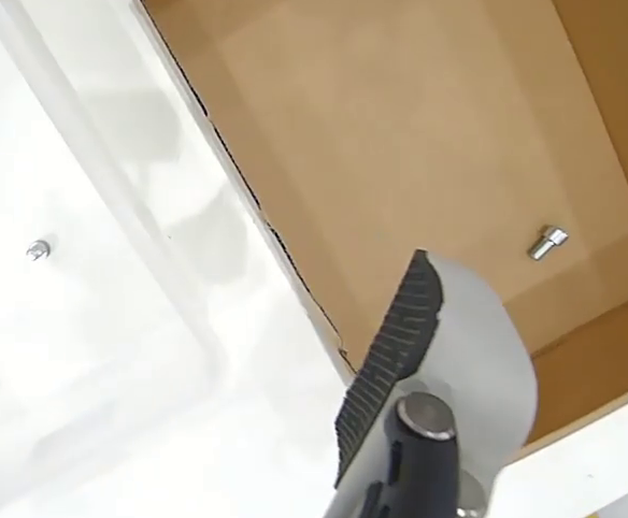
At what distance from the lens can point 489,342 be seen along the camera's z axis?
10.0 cm

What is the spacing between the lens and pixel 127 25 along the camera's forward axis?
27.8 cm

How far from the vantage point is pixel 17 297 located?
292mm

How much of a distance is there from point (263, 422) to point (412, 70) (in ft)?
0.784

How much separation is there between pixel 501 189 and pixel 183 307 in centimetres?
20.9

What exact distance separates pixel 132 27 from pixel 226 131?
0.261ft

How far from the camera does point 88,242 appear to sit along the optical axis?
0.296 meters

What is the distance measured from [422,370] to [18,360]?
29.9 cm

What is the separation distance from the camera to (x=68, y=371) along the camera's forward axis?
310mm

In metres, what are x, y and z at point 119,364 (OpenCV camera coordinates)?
(-0.128, 0.071, 0.317)

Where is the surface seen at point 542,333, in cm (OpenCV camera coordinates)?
(14.1, 4.9, 37.5)

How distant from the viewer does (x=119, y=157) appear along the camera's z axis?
29.1cm

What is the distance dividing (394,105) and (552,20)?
0.334 feet

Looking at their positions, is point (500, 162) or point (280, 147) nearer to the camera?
point (280, 147)

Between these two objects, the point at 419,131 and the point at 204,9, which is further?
the point at 419,131

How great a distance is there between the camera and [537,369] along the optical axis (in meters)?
0.362

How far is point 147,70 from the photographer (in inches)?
11.25

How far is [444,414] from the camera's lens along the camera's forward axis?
87 mm

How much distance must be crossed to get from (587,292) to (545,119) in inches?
4.46

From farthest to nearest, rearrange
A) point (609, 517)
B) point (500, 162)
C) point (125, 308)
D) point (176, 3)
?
point (609, 517) → point (500, 162) → point (125, 308) → point (176, 3)

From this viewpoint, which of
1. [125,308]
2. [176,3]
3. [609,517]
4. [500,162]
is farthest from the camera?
[609,517]

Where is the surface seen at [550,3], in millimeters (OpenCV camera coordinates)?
(131, -145, 334)

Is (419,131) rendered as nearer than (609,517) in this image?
Yes
